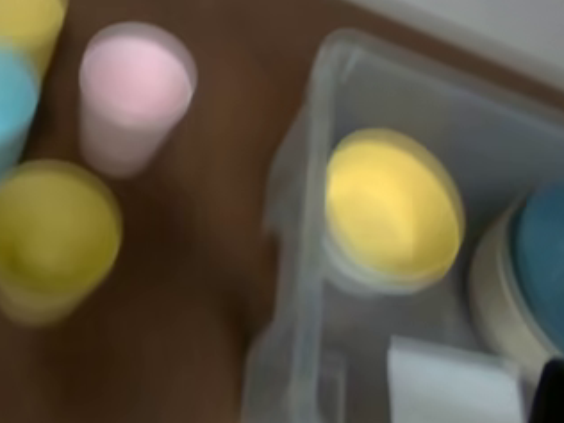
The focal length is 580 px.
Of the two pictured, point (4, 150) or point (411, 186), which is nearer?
point (4, 150)

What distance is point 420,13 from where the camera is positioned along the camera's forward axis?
669 mm

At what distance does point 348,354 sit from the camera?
0.45 m

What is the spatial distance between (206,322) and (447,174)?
254mm

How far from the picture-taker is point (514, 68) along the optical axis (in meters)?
0.72

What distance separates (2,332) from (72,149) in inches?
5.75

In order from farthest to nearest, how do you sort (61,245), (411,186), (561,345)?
(411,186)
(561,345)
(61,245)

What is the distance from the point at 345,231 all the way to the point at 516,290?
13.4 cm

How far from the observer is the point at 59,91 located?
17.70 inches

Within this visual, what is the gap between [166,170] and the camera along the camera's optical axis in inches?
18.06

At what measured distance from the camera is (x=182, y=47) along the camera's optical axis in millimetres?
522

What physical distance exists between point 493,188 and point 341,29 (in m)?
0.23

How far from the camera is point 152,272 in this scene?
41.7 centimetres

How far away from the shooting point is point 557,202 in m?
0.50

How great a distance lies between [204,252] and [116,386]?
0.382ft

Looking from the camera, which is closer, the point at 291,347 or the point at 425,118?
the point at 291,347

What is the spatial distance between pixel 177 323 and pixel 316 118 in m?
0.17

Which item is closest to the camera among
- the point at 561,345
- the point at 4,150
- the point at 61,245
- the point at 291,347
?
the point at 291,347

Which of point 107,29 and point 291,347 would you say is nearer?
point 291,347

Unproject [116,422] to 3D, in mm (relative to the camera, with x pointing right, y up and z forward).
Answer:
(-104, -132, 364)

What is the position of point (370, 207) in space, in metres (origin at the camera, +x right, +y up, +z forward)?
(0.074, 0.004, 0.498)

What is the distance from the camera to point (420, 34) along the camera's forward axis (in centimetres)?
67.4

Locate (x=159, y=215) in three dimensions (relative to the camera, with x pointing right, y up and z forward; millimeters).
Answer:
(-94, -2, 439)
